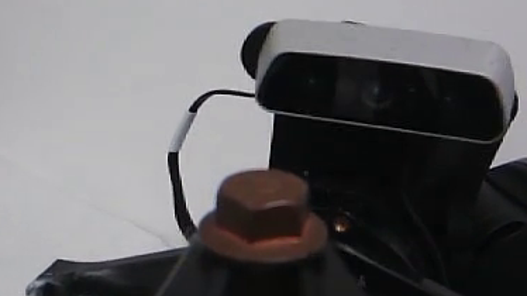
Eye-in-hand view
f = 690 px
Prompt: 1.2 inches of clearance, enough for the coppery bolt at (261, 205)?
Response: yes

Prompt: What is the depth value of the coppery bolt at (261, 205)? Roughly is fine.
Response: Somewhere near 4 inches.

